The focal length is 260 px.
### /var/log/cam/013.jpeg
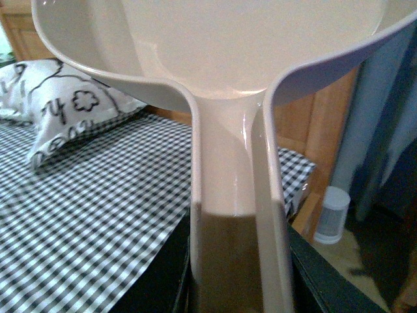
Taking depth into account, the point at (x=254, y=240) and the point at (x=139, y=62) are 6.2 inches apart.
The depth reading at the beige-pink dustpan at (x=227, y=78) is 7.0 inches.
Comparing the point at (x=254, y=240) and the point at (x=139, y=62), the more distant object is the point at (x=139, y=62).
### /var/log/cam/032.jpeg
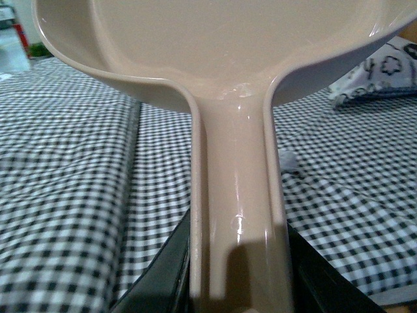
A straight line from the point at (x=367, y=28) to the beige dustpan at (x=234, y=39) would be 3.2 inches long.
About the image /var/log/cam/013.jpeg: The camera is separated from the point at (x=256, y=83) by 6.7 inches.
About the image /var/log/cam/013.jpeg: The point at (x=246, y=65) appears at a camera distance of 7.0 inches.
